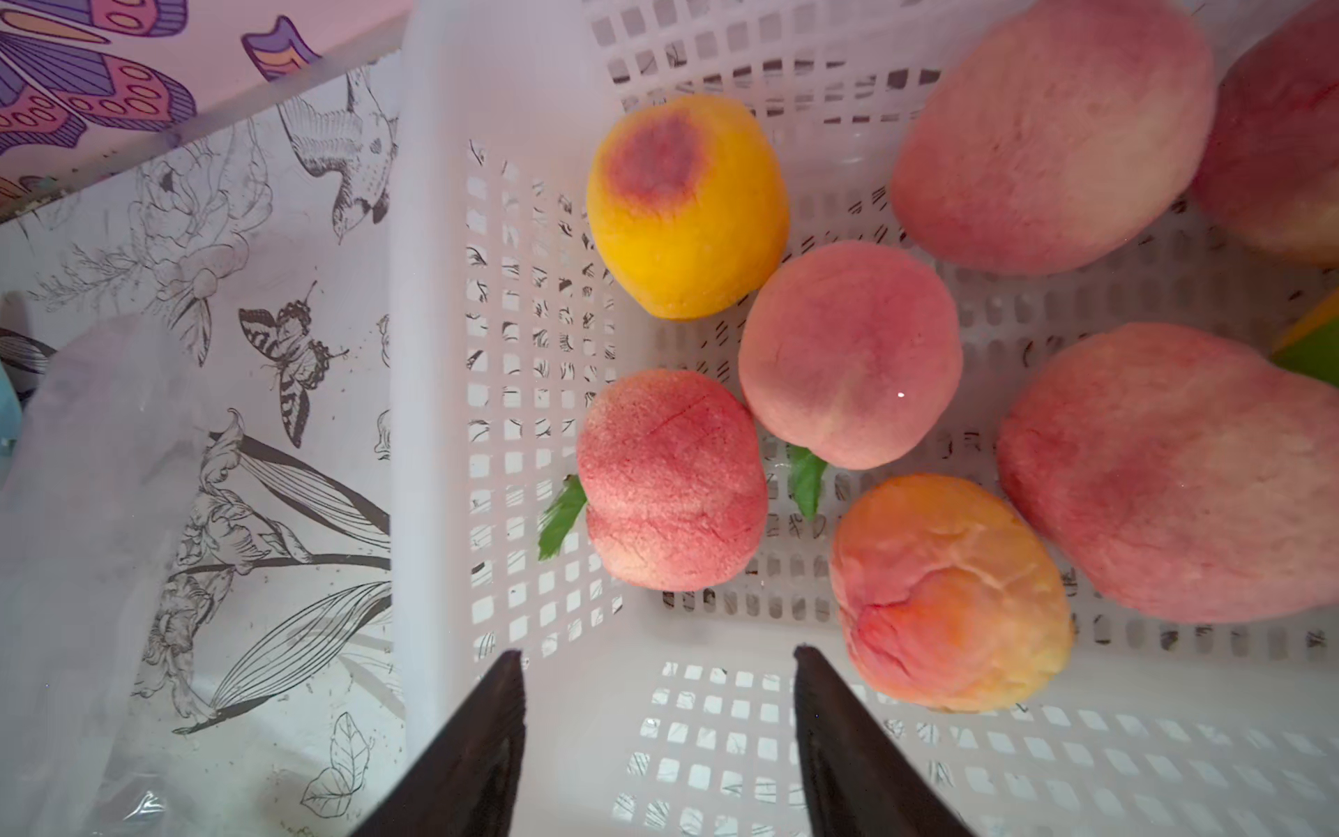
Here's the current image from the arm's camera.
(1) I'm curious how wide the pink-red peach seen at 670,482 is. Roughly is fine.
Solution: 60mm
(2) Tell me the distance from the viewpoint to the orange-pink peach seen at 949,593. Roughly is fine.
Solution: 122mm
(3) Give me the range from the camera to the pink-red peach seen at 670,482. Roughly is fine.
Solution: 146mm
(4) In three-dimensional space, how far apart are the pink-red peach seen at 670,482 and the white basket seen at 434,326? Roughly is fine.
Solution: 81mm
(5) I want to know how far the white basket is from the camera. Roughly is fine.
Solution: 135mm
